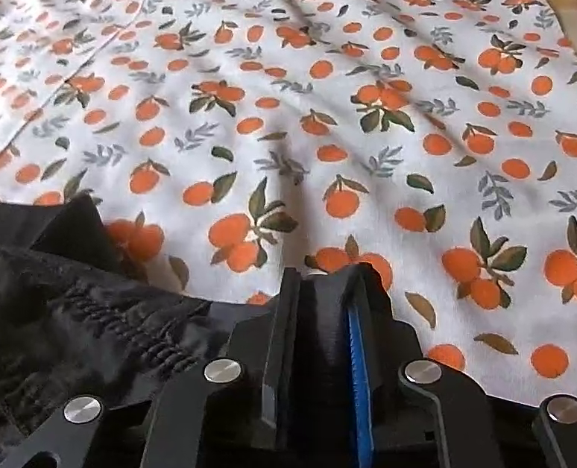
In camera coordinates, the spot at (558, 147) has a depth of 30.1 cm.
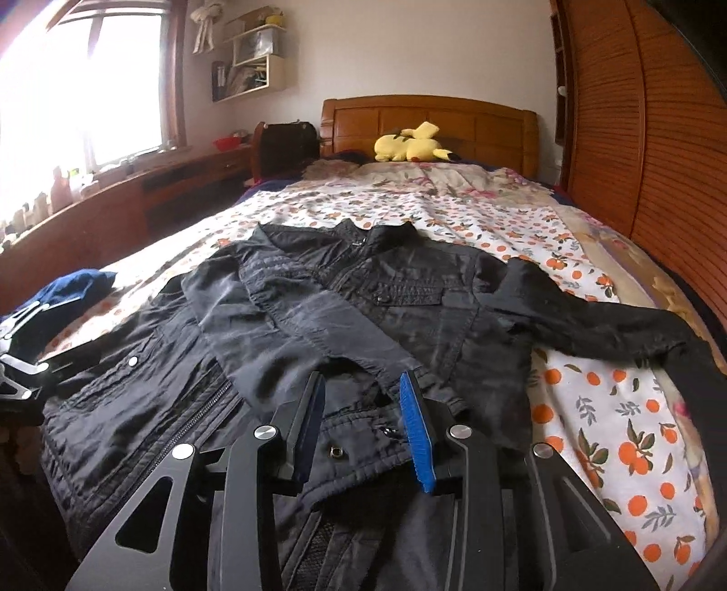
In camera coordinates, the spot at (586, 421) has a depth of 19.4 cm.
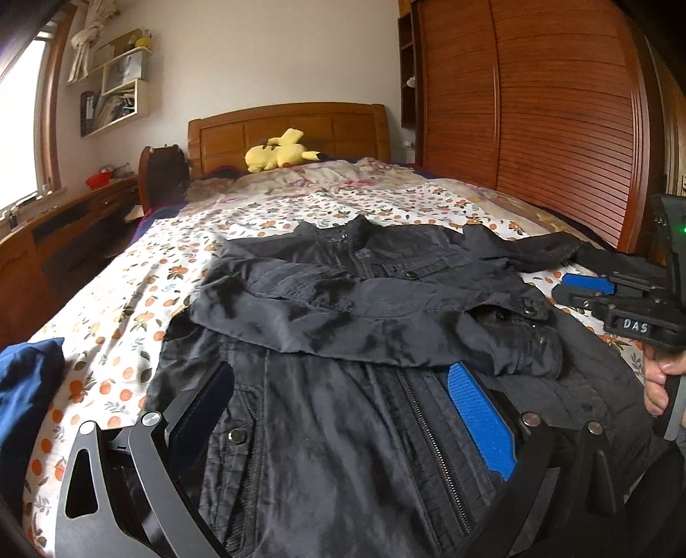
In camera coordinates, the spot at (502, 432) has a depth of 6.2 cm.
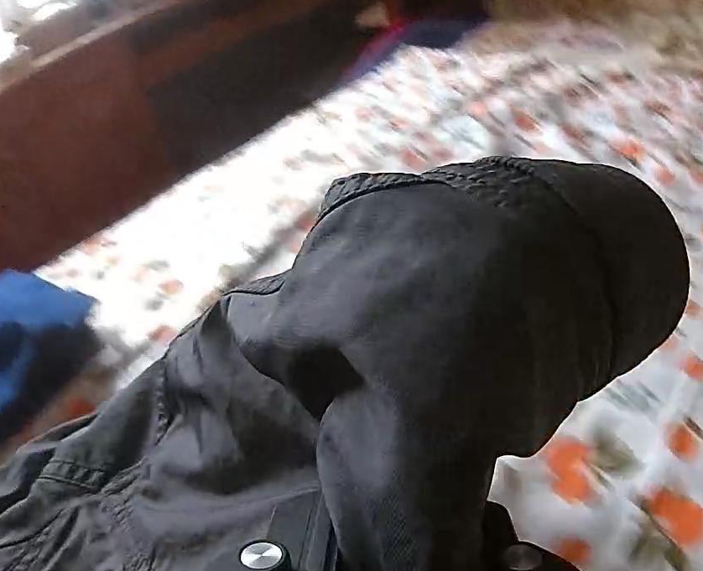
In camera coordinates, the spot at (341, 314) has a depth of 8.6 cm.
